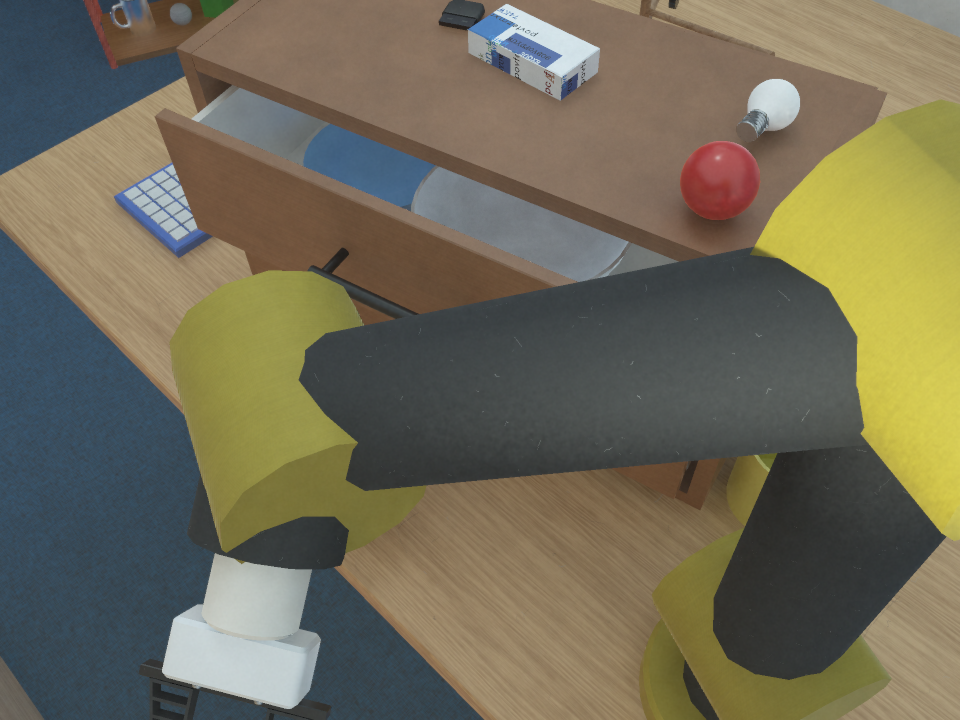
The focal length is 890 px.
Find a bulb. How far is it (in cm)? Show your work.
Location: (769, 109)
Endpoints: (757, 137), (785, 81)
Size in the image = √((785 - 757)² + (137 - 81)²) = 63 px
Real size ≈ 4.5 cm
Distance from the camera = focal length · real size / size in the image = 890 · 4.5 / 63 = 63.6 cm
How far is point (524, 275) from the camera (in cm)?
59.5
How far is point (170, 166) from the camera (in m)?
1.071
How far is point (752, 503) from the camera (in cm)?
76.3
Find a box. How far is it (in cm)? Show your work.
Location: (533, 51)
Endpoints: (477, 23), (588, 78)
Size in the image = √((588 - 477)² + (78 - 23)²) = 124 px
Real size ≈ 9.9 cm
Distance from the camera = focal length · real size / size in the image = 890 · 9.9 / 124 = 71.1 cm
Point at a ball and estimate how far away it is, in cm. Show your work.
Location: (720, 180)
Endpoints: (680, 180), (759, 180)
Size in the image = 759 - 680 = 79 px
Real size ≈ 4.9 cm
Distance from the camera = focal length · real size / size in the image = 890 · 4.9 / 79 = 55.2 cm
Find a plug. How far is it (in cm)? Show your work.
Location: (462, 14)
Endpoints: (443, 11), (481, 18)
Size in the image = √((481 - 443)² + (18 - 11)²) = 39 px
Real size ≈ 3.3 cm
Distance from the camera = focal length · real size / size in the image = 890 · 3.3 / 39 = 75.3 cm
